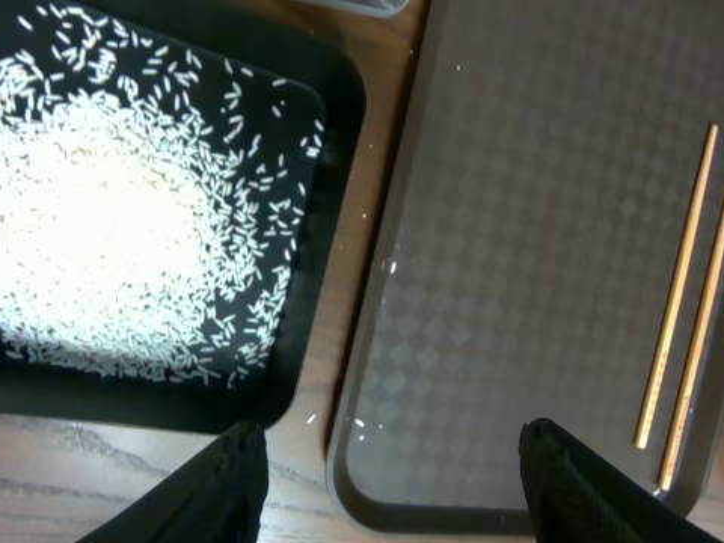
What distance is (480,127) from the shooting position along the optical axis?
0.29 m

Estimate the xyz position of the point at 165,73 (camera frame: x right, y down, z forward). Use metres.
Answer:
(-0.094, -0.095, 0.239)

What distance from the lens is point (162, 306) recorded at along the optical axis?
25.0 centimetres

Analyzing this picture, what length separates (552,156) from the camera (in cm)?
30.4

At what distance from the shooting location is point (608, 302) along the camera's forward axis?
1.078 ft

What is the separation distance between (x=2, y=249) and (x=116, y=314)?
55 mm

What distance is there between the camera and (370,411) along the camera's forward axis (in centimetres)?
28.7

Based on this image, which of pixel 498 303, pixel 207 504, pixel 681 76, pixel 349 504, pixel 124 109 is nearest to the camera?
pixel 207 504

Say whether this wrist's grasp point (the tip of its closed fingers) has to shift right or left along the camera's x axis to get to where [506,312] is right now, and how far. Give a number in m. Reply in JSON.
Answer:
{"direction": "right", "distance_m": 0.087}

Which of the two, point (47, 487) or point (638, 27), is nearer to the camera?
point (47, 487)

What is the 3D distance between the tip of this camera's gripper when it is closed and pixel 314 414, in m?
0.19

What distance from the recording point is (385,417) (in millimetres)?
290

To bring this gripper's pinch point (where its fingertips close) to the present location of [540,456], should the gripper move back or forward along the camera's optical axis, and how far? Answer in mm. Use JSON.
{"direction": "back", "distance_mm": 17}

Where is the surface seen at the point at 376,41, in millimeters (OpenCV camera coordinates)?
(8, -126, 268)

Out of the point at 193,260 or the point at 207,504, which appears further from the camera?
the point at 193,260

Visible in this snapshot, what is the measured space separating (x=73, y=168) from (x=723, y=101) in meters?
0.42

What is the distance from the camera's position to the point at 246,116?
0.25 m

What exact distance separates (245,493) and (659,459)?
0.38m

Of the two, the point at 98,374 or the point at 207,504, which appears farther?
the point at 98,374

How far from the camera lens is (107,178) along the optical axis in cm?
23.7

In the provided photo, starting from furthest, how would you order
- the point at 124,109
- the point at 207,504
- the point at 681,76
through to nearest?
1. the point at 681,76
2. the point at 124,109
3. the point at 207,504

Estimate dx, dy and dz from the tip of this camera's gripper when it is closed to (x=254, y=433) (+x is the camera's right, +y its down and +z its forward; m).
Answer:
(-0.025, -0.002, 0.001)

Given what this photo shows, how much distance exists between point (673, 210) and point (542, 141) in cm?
12.2

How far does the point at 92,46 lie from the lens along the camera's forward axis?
23.0 centimetres

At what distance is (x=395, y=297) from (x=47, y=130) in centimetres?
18.9

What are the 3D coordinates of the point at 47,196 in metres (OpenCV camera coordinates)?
(-0.144, -0.034, 0.231)

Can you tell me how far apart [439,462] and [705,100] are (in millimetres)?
315
